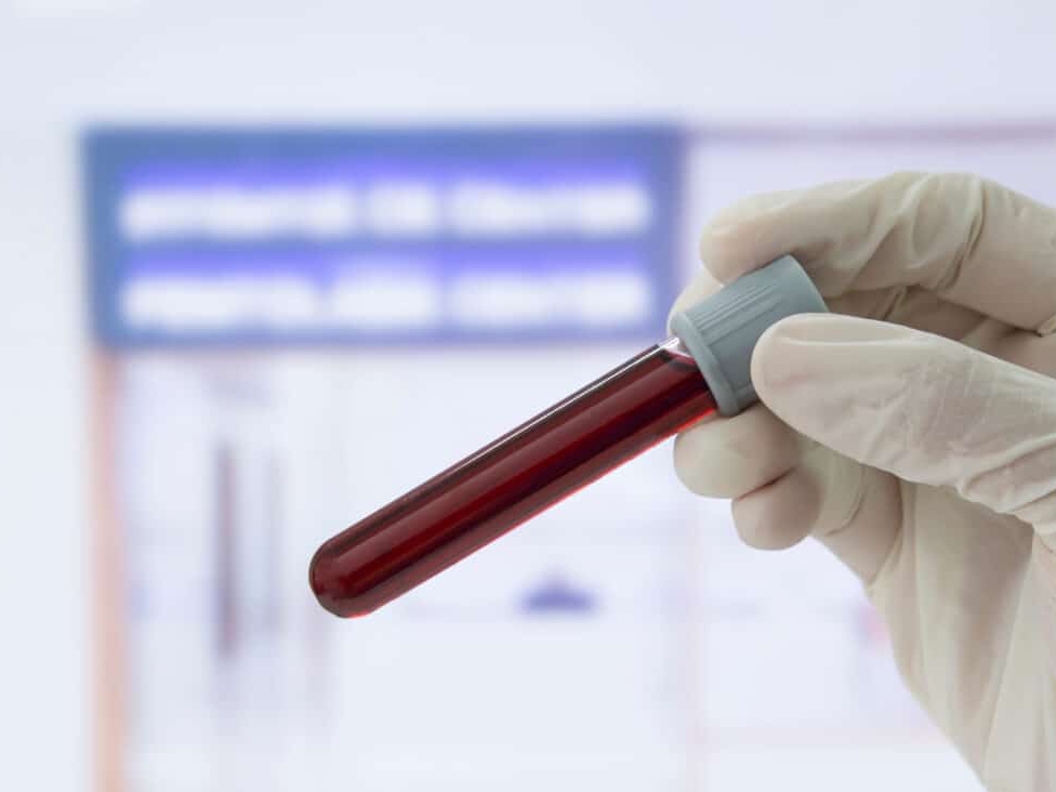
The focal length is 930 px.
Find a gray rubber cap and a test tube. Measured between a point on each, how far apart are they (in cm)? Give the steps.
Gray rubber cap: at (742, 326), depth: about 12.9 cm
Test tube: at (563, 444), depth: about 12.4 cm
Offset in the image plane: about 3.0 cm
Depth offset = 12.9 - 12.4 = 0.5 cm
Total distance = sqrt(offset in the image plane^2 + depth offset^2) = sqrt(3.0^2 + 0.5^2) = 3.0 cm
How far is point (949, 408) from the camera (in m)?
0.126
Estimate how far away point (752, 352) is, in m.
0.128
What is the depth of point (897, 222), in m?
0.148
